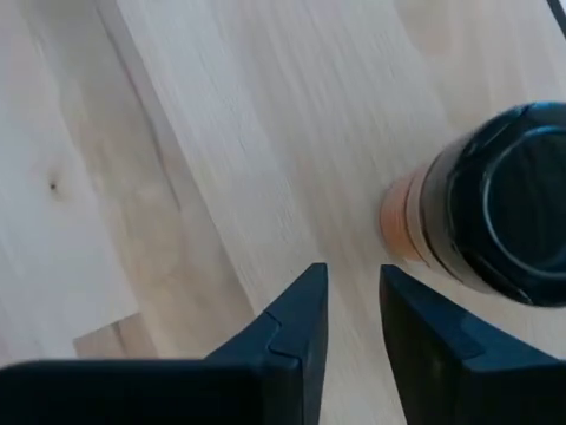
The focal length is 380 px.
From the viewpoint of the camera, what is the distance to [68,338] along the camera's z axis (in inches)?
9.27

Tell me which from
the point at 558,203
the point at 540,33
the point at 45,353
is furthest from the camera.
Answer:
the point at 45,353

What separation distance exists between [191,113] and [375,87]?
91 mm

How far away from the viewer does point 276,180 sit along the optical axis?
0.186m

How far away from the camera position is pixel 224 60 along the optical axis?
19.1 cm

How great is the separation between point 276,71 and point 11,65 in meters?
0.174

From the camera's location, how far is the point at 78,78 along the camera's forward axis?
0.244 m

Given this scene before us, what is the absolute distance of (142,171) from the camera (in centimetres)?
23.7

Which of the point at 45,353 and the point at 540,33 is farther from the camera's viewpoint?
the point at 45,353

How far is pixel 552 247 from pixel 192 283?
0.194 meters

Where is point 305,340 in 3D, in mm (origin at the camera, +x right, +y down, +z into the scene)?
(4, 21, 63)

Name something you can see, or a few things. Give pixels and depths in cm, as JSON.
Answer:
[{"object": "black-lidded spice jar", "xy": [525, 195], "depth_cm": 7.5}]

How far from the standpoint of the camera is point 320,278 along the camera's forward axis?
0.093 metres

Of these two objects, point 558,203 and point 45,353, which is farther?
point 45,353

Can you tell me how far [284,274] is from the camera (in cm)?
18.3

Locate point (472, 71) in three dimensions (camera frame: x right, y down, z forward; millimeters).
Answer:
(94, -70, 180)

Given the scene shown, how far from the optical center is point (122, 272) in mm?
235

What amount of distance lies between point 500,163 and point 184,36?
0.558 feet
